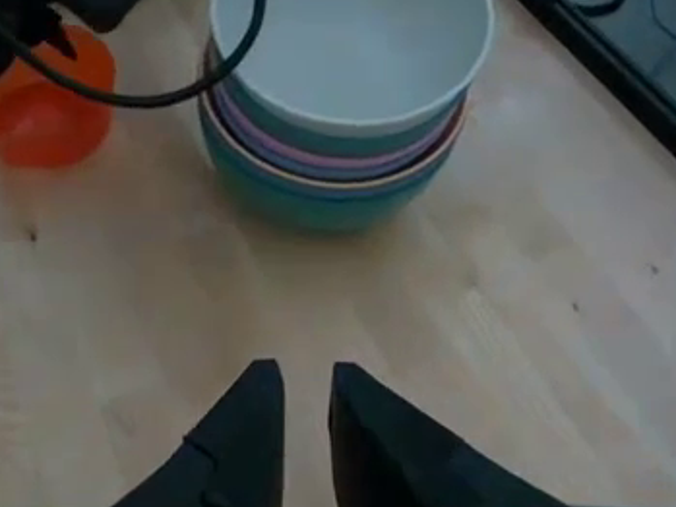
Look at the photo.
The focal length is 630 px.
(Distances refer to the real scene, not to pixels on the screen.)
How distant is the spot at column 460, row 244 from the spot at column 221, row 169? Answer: Straight line: 18.0 cm.
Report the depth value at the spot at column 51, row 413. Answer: I'd say 35.4 cm.
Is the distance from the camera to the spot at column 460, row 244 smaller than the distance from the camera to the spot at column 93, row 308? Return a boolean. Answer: false
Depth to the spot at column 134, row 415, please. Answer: Its depth is about 36.4 cm.
